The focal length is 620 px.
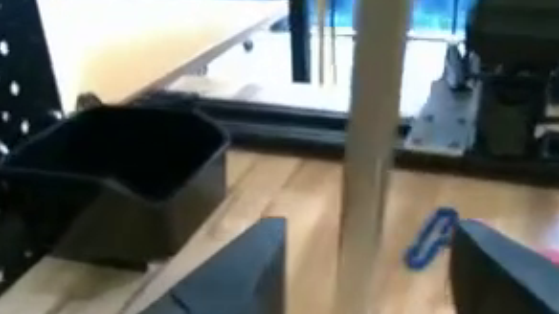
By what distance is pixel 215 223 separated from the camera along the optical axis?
48.0 centimetres

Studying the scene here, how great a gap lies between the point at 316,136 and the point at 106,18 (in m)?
0.672

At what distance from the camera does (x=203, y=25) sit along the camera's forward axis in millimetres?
1033

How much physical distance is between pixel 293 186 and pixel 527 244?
0.626 feet

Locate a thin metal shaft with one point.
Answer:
(374, 79)

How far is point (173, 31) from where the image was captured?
100.3 centimetres

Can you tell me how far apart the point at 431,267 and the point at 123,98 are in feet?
1.498

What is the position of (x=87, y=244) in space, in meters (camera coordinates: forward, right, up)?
(0.353, -0.108, -0.049)

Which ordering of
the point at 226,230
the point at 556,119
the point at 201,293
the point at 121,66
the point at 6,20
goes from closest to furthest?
the point at 201,293, the point at 6,20, the point at 226,230, the point at 556,119, the point at 121,66

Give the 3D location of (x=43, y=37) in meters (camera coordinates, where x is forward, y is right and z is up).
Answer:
(0.391, -0.148, 0.075)

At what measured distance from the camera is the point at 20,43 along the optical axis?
37.4 centimetres

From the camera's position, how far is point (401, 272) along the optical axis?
412mm

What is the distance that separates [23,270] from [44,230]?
57 millimetres

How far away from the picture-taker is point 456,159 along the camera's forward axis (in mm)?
517

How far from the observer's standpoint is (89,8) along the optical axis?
1193 mm

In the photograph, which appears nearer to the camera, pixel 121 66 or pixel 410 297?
pixel 410 297

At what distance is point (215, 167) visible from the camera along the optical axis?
1.205ft

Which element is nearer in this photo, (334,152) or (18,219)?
(18,219)
